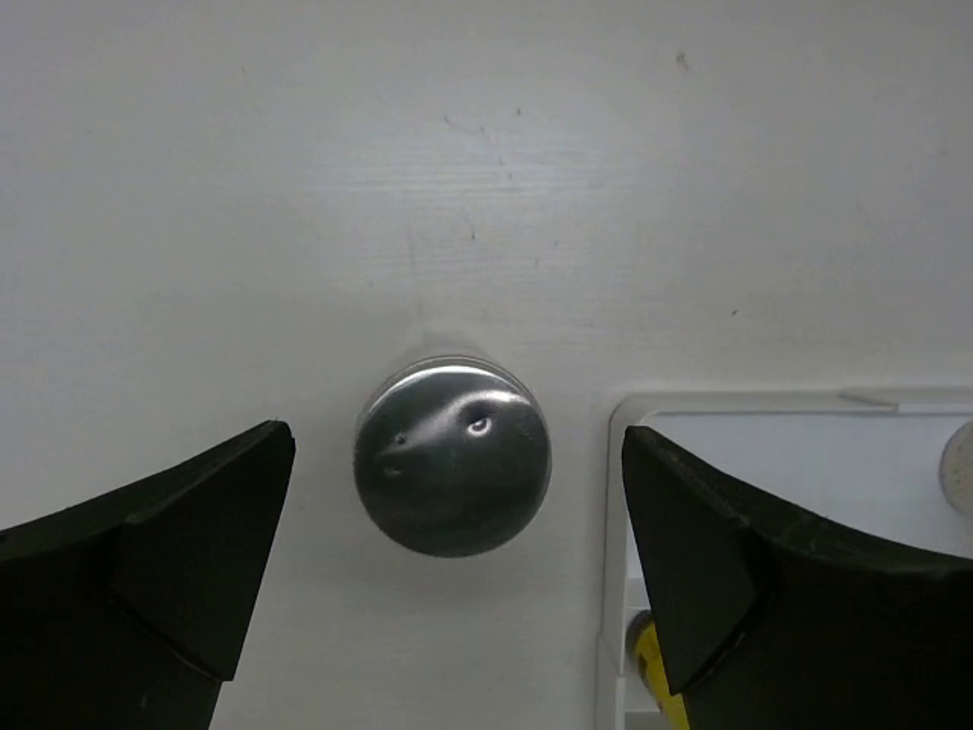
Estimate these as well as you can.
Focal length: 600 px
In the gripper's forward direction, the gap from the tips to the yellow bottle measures 0.009 m.
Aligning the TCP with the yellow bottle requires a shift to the right.
